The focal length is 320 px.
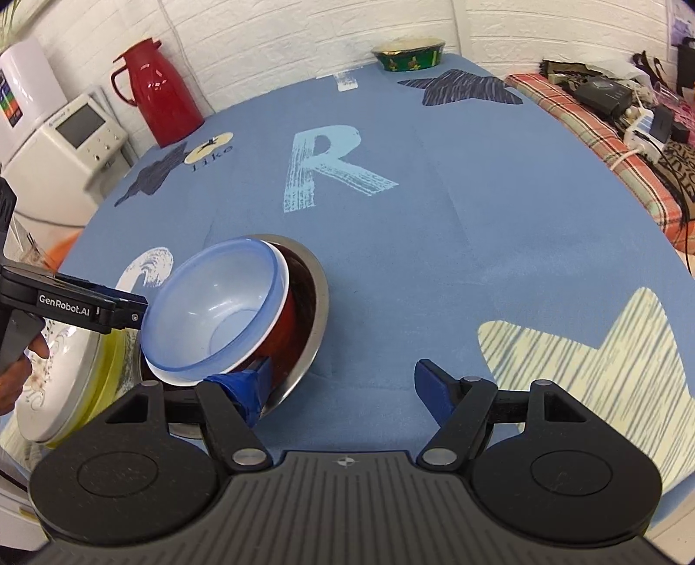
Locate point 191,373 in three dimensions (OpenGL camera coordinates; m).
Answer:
(-0.072, -0.041, -0.133)

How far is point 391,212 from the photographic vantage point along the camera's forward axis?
271 millimetres

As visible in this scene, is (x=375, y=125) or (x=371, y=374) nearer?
(x=371, y=374)

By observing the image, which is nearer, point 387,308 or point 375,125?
point 387,308

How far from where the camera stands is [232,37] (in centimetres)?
57.7

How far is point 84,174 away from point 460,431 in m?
0.900

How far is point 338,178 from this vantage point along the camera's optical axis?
0.327m

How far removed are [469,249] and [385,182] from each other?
0.117 m

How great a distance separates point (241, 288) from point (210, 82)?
75.3cm

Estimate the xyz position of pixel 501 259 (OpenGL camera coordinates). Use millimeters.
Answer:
(109, 17, -212)

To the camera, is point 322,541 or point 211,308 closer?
point 322,541

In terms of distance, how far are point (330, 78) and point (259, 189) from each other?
45.1cm

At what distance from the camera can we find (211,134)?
0.590 m

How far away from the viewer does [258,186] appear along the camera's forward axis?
14.30 inches

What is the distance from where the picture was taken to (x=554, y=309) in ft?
0.582

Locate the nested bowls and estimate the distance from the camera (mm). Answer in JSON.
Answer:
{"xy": [226, 317], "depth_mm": 201}

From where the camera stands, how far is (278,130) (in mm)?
475

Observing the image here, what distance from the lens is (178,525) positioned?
0.113 feet
